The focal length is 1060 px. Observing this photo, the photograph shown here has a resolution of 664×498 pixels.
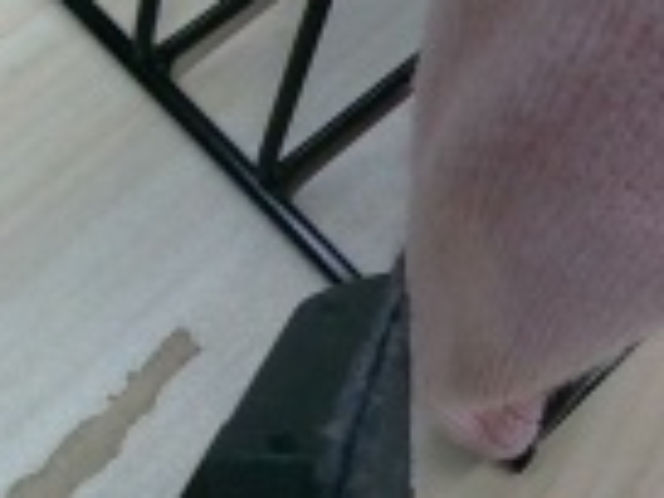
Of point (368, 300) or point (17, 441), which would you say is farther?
point (17, 441)

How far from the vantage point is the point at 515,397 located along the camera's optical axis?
0.116 meters

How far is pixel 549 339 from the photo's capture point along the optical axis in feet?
0.363

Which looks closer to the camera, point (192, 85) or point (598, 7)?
point (598, 7)

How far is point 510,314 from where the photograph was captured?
111 millimetres

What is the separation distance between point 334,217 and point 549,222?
0.331 ft

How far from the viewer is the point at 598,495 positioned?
0.174 m

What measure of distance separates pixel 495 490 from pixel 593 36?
11.3 cm

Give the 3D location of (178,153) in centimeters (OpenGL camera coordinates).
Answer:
(-2.7, 1.7, -20.2)

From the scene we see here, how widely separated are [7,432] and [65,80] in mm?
65

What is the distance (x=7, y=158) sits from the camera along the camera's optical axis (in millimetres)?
205

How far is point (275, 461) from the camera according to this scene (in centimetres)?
7.4

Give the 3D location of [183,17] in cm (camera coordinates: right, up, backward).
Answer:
(-2.7, 4.4, -21.3)

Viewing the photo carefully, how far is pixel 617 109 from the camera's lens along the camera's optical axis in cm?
8.2

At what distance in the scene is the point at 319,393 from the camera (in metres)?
0.084

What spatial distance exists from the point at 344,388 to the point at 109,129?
0.132 meters

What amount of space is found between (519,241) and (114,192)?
11.5 centimetres

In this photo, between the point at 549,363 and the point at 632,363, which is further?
the point at 632,363

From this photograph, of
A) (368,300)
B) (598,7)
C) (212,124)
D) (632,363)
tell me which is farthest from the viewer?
(212,124)

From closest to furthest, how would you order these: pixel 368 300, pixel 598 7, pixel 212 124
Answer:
pixel 598 7
pixel 368 300
pixel 212 124

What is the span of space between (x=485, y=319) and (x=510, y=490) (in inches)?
3.46

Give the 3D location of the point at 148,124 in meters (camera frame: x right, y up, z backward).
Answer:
(-0.032, 0.023, -0.205)

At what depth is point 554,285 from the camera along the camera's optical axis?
0.336 ft
